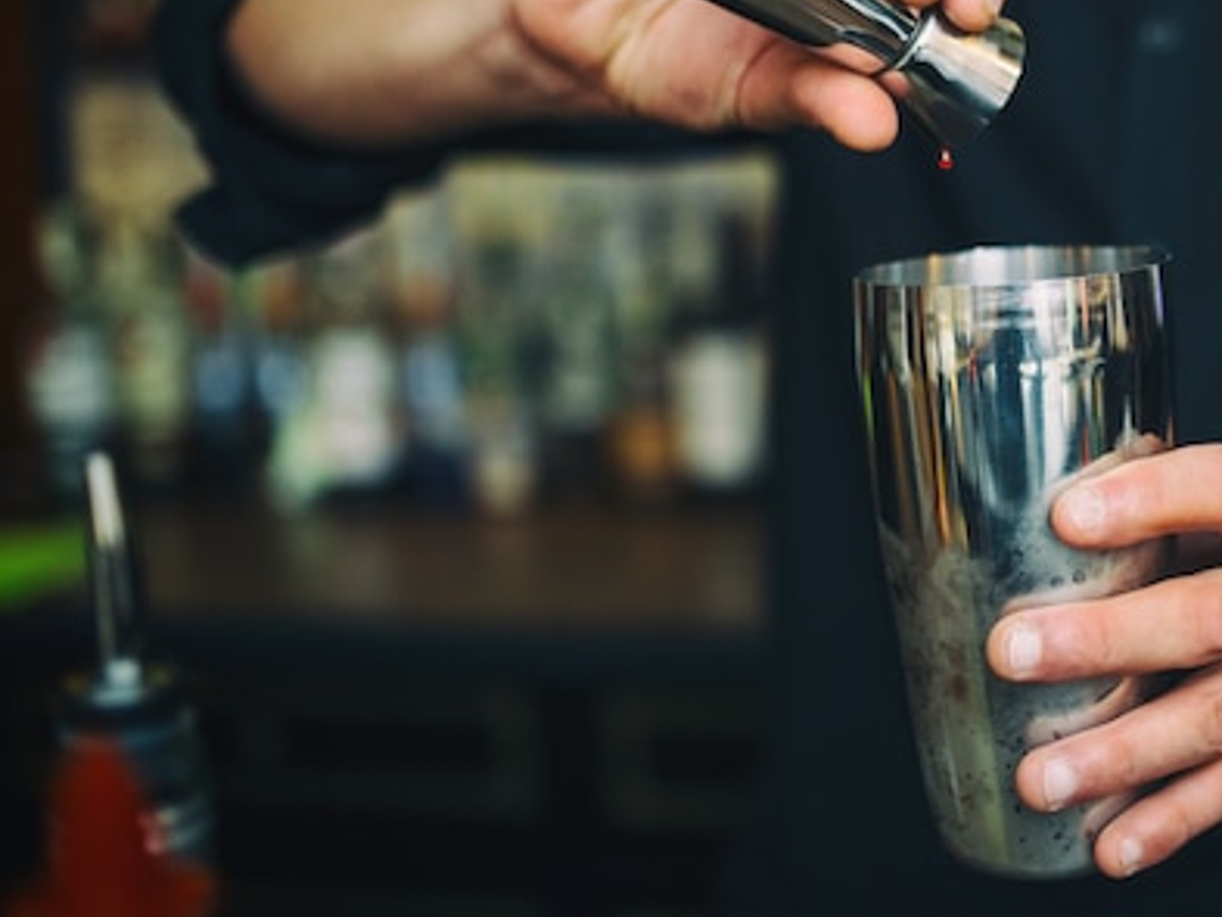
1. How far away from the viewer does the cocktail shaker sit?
774 mm.
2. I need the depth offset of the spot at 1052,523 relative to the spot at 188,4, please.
-366 mm.
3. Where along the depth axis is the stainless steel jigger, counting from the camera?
793 mm.
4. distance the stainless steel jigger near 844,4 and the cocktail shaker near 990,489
143 mm.
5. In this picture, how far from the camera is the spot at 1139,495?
775 mm.
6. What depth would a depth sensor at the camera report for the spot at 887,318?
783 mm.
